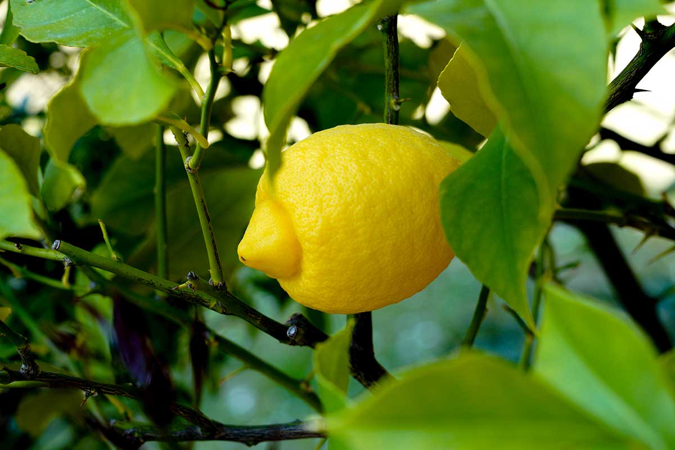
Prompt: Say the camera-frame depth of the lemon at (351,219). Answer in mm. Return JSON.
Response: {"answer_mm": 338}

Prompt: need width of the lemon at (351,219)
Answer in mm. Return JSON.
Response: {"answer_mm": 73}

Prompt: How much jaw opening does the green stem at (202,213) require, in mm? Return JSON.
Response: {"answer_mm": 4}

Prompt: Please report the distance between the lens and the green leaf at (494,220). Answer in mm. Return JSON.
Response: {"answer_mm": 314}

